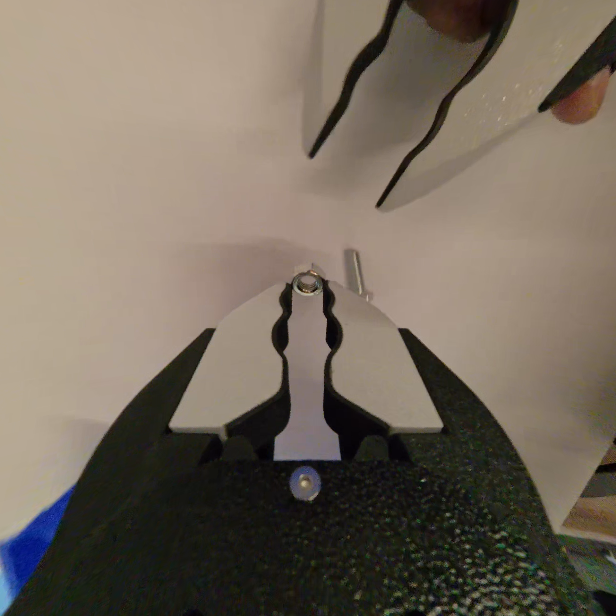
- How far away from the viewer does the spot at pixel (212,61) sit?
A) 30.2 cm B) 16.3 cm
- B)
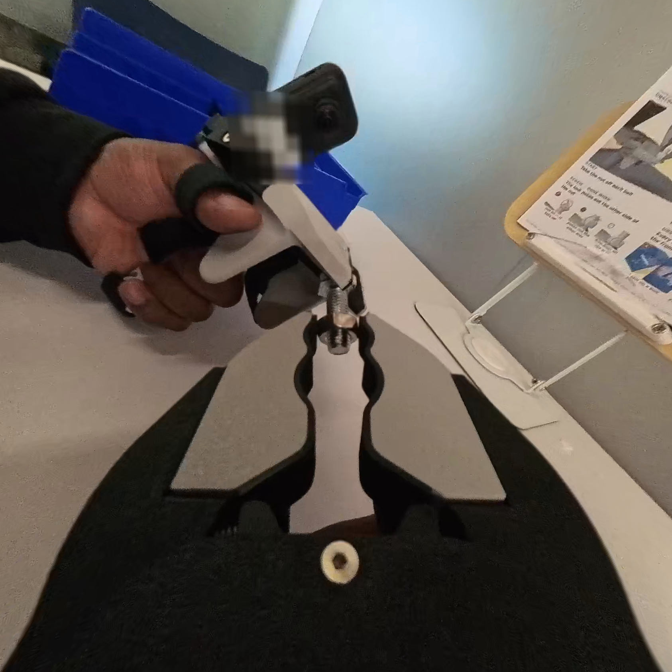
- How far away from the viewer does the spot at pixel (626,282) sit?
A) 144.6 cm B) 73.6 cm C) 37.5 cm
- C)
